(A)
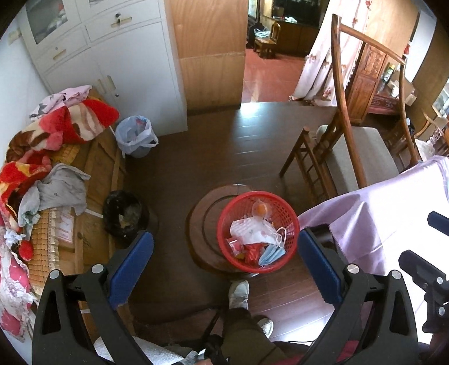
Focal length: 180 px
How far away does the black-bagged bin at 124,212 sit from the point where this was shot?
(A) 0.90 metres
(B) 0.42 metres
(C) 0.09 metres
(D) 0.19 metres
A
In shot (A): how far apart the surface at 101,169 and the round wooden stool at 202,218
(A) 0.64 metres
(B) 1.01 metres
A
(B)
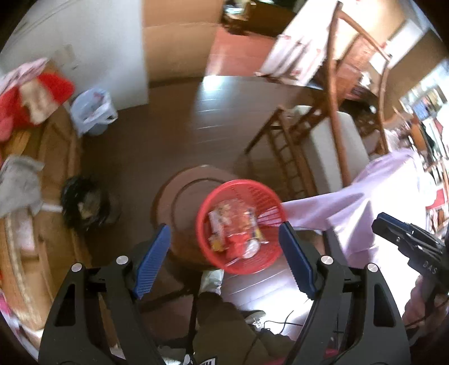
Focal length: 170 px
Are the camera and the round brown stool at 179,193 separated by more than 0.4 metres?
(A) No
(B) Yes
B
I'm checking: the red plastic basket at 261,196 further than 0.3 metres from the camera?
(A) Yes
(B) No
A
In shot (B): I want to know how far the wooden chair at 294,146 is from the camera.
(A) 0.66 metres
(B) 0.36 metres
A
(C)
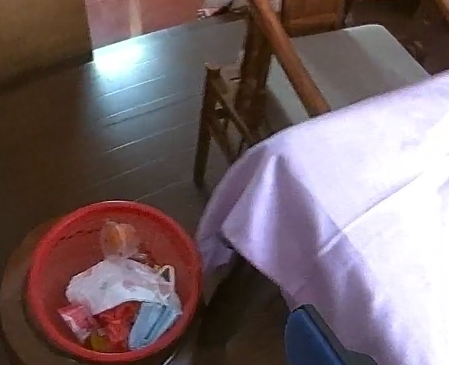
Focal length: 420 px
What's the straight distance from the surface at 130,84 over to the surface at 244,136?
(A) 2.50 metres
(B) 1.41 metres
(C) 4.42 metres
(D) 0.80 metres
D
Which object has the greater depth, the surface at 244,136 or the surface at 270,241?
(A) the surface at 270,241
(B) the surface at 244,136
B
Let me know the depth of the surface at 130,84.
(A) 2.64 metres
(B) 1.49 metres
B
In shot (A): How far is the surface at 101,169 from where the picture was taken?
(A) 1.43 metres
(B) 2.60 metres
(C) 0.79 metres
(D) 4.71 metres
C
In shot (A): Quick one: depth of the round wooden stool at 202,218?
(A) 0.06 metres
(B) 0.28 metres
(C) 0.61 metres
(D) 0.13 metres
C
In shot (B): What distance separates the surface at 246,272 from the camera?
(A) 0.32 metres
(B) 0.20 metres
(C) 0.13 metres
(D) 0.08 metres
A
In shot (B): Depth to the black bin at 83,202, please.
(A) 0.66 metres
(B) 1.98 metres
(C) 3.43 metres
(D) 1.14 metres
A
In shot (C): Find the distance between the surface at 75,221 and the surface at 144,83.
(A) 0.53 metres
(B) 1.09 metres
B
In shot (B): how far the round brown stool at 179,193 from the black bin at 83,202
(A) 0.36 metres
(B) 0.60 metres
B
